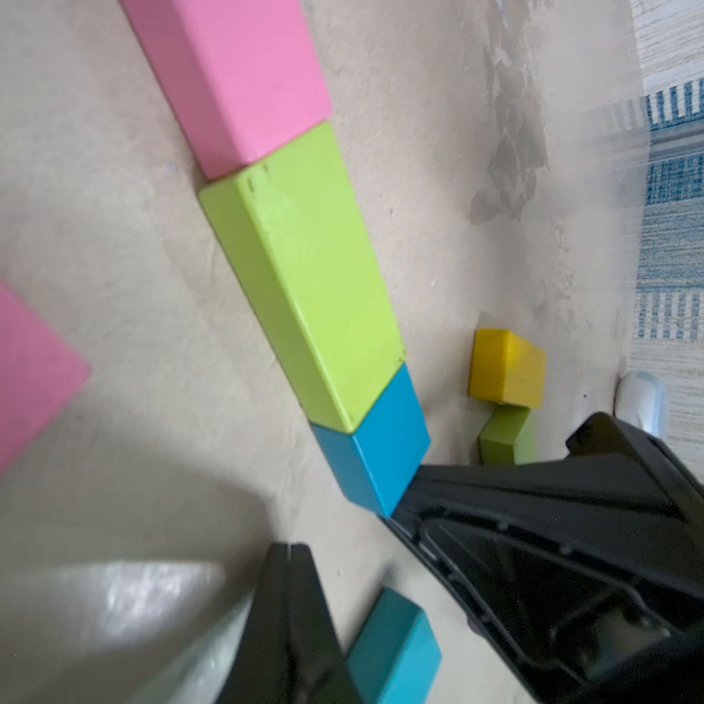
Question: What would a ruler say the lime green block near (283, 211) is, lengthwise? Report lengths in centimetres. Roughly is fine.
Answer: That's around 6 cm.

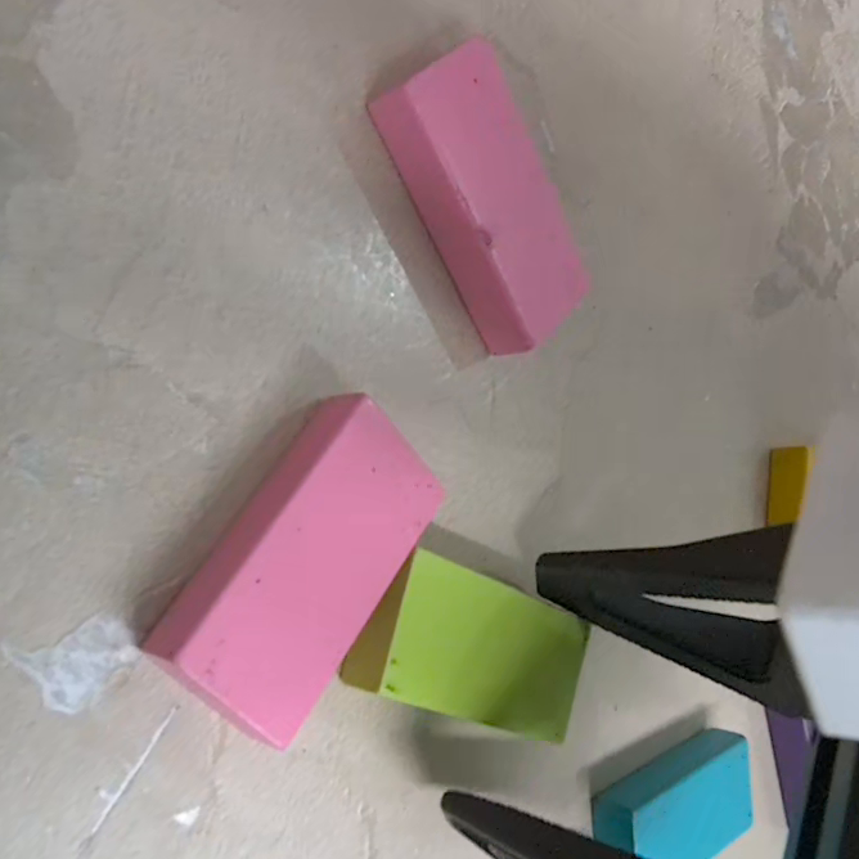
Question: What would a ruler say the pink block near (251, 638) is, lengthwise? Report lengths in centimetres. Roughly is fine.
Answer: That's around 6 cm.

